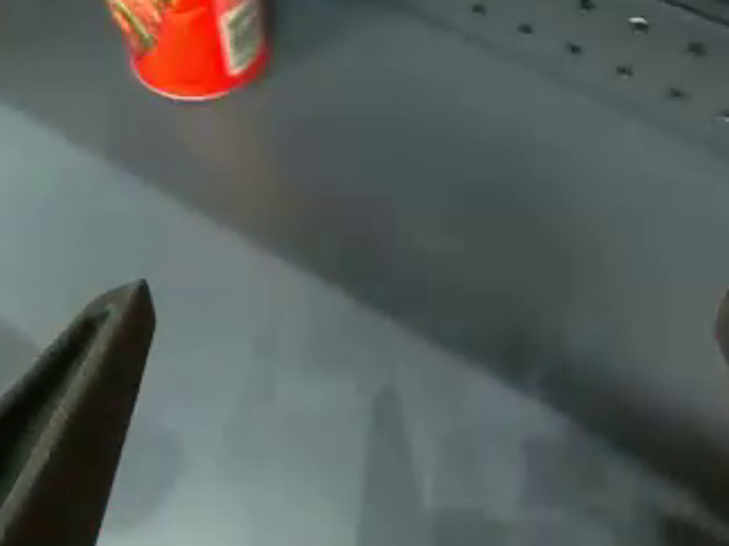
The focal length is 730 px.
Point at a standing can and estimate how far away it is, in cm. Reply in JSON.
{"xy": [178, 7], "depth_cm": 30.0}
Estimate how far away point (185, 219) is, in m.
0.330
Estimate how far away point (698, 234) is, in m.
0.318
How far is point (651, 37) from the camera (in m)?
0.316
